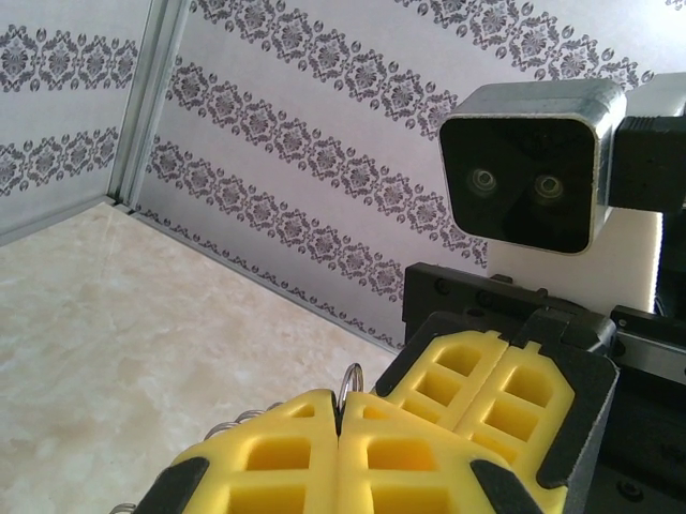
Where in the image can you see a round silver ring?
(353, 377)

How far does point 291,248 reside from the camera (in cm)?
73.4

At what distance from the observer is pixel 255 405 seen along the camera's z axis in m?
0.474

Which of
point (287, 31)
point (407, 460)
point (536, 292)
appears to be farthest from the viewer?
point (287, 31)

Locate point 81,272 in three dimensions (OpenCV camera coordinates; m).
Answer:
(-0.314, 0.015, 0.518)

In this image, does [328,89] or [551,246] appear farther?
[328,89]

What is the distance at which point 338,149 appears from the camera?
0.651 metres

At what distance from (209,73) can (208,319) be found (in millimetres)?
375

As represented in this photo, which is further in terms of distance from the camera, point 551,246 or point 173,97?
point 173,97

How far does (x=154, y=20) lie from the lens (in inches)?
23.47

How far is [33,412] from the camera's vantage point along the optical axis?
0.360 m

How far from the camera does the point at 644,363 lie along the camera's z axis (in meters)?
0.122

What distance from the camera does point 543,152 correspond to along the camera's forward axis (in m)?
0.105

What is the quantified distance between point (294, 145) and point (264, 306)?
0.837 ft

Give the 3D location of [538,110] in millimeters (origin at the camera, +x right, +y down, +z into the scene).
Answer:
(49, -36, 101)

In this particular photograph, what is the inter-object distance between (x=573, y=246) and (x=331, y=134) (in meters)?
0.566

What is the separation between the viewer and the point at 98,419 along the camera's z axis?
0.380 m

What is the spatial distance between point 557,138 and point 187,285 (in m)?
0.557
